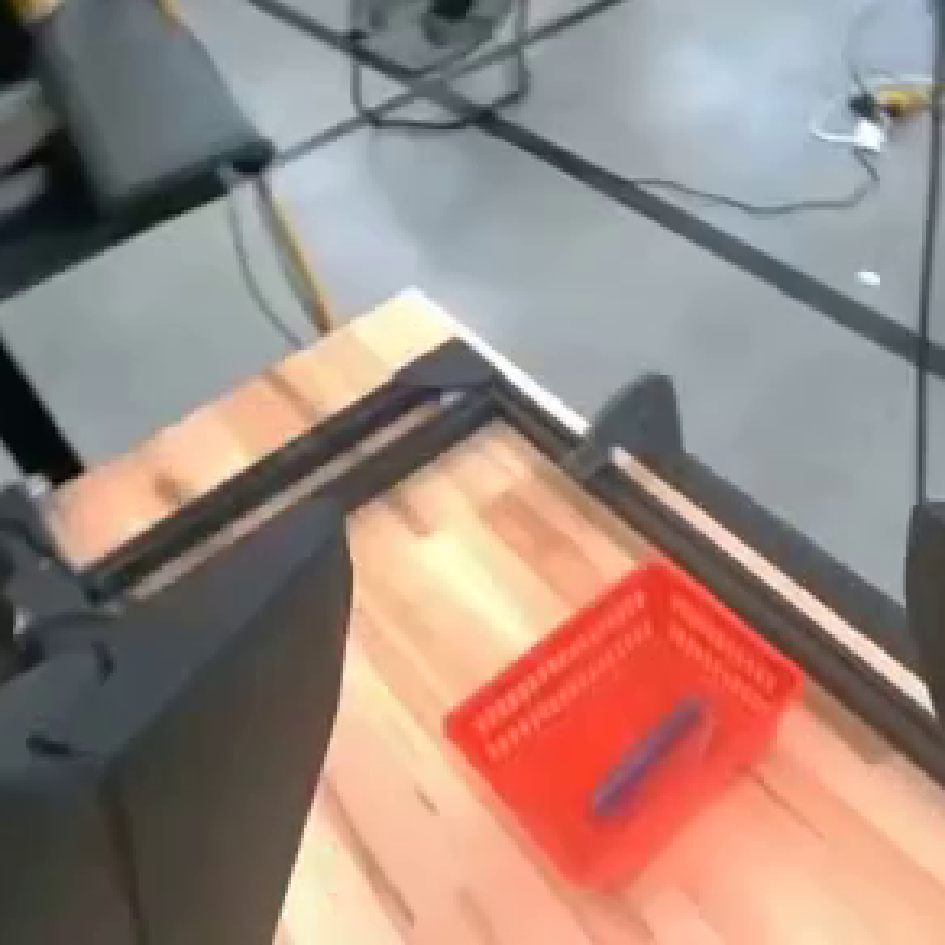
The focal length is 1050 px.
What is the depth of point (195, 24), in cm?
374.3
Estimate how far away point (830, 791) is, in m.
0.53
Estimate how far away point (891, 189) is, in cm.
236.1
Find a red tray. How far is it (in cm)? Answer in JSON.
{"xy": [622, 703], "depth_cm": 58.2}
